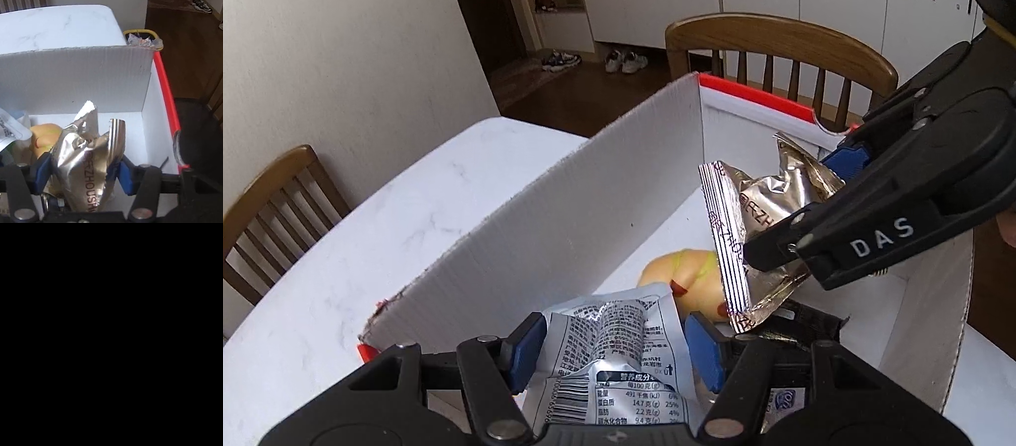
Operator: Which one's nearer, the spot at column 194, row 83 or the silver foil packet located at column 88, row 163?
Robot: the silver foil packet located at column 88, row 163
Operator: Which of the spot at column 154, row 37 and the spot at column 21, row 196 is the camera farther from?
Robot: the spot at column 154, row 37
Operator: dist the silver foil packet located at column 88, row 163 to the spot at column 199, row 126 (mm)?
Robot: about 624 mm
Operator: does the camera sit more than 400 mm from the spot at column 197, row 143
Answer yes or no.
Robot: yes
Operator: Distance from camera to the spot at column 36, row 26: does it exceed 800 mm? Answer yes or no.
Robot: no
